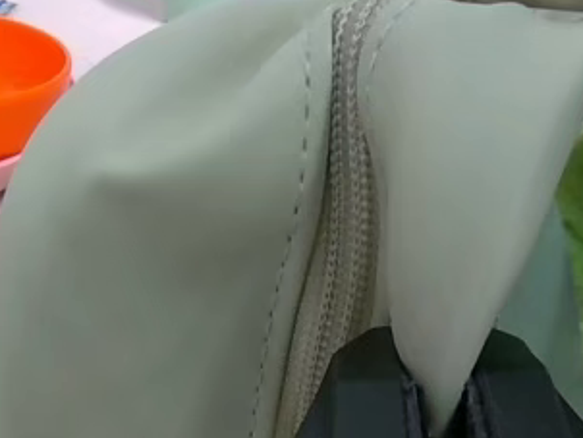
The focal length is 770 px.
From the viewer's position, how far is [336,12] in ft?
0.351

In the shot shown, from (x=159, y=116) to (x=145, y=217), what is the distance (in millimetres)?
15

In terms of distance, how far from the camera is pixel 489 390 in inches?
2.75

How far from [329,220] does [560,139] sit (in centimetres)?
3.4

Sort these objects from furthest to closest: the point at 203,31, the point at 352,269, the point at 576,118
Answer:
the point at 203,31 → the point at 352,269 → the point at 576,118

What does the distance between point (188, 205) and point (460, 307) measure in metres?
0.045

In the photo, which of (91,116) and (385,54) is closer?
(385,54)

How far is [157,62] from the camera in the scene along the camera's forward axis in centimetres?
12.1

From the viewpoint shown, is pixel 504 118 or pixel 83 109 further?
pixel 83 109

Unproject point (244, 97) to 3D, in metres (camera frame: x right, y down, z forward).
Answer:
(-0.006, -0.016, 0.108)

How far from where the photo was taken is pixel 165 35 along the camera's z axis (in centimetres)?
12.6

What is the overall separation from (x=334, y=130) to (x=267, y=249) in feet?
0.062

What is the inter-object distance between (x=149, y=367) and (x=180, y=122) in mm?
36

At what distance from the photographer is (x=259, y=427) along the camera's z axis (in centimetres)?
11.0

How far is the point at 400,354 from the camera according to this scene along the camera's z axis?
8.3 cm

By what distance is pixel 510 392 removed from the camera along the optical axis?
0.227ft

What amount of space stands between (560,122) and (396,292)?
26 mm

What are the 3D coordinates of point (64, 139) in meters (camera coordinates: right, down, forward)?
(-0.034, -0.012, 0.119)

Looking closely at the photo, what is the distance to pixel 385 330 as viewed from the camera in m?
0.093

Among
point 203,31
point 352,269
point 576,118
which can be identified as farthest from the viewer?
point 203,31

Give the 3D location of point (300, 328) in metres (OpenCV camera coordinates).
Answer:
(0.001, 0.015, 0.106)

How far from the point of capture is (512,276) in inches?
2.96
